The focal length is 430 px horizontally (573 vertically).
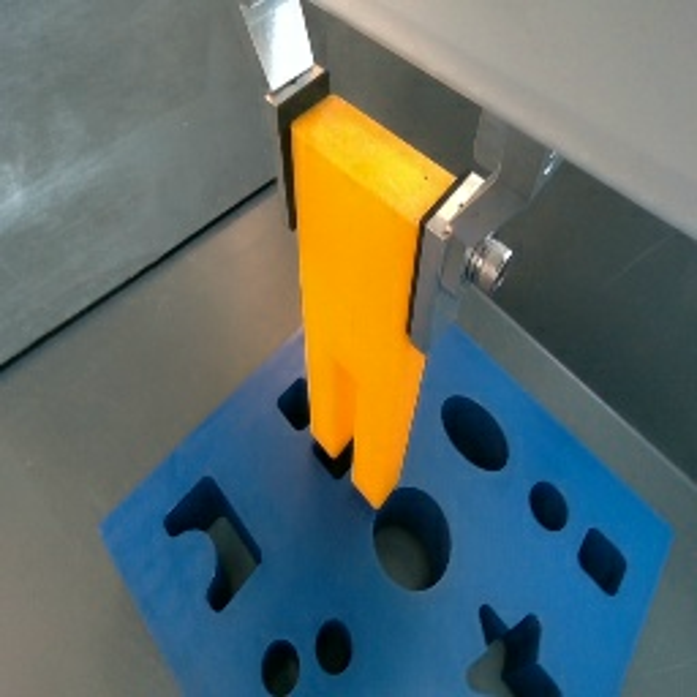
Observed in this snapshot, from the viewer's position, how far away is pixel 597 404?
1.093 feet

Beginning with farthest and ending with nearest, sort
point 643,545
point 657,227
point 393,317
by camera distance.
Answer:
point 657,227 > point 643,545 > point 393,317

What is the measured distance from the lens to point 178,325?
343 millimetres

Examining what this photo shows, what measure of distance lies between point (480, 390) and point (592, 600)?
0.104m

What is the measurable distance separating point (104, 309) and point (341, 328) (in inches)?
10.58

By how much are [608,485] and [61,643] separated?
0.323 meters

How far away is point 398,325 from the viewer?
0.444ft

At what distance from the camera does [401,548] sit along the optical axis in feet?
0.883

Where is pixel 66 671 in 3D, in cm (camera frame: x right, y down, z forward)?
(-15.1, 13.4, 23.3)

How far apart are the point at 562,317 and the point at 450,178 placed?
0.270 meters

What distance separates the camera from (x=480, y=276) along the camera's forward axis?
10.6 cm

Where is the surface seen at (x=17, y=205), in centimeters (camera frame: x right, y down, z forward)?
(-24.6, -8.2, 32.0)

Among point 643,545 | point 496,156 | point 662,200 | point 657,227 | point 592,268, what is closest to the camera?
point 662,200

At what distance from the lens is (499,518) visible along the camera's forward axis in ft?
0.774

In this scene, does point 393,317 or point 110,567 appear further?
point 110,567

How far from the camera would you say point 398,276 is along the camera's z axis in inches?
4.84

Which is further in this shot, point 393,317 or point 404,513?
point 404,513

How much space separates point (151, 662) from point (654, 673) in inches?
11.52

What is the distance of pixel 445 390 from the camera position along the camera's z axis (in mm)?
272

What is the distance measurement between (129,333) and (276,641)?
223 millimetres

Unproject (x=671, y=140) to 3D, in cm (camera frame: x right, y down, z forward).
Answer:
(4.8, -2.3, 6.1)

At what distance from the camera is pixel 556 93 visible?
0.068 m

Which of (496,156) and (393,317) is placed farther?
(393,317)
